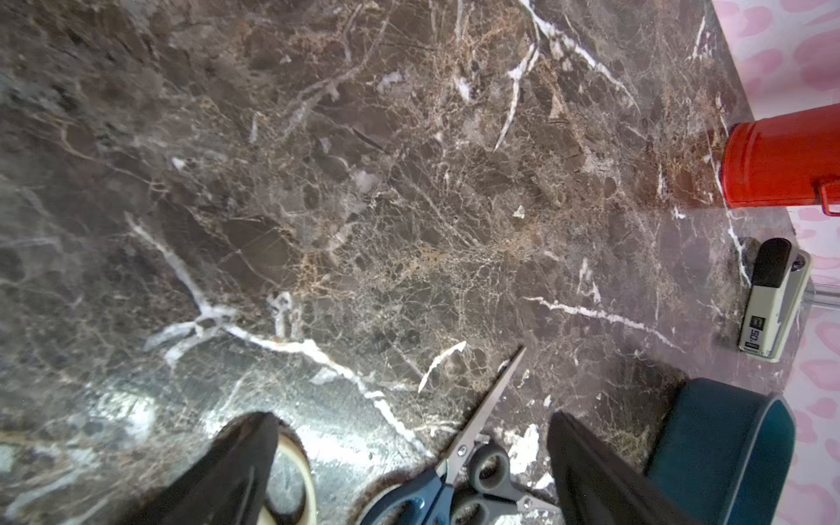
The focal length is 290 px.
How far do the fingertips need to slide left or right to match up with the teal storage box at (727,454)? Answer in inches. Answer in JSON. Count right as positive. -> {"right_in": 11.6}
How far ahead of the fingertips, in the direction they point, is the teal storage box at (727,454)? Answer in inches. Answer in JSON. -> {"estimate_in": 4.2}
